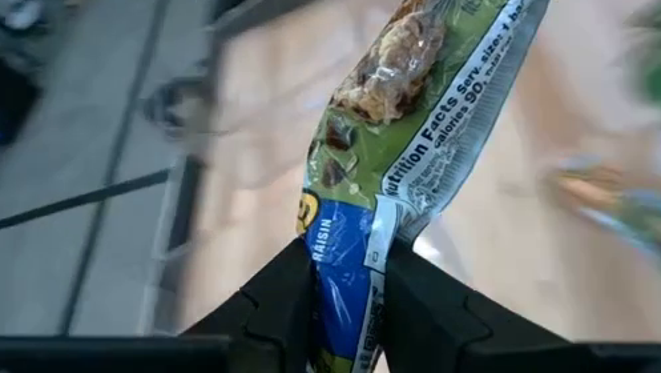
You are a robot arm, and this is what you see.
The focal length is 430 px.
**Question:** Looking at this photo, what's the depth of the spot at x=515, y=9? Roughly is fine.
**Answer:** About 10 centimetres.

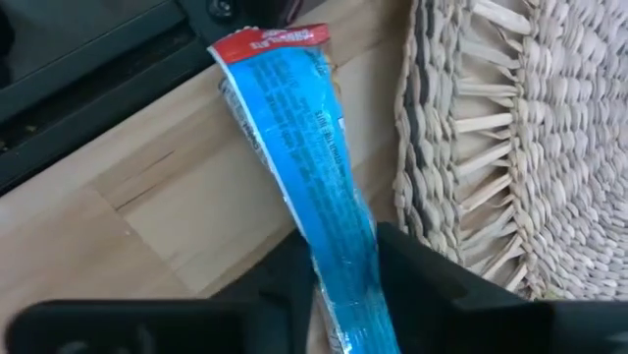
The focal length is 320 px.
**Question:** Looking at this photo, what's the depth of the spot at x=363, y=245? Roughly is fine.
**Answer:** About 10 centimetres.

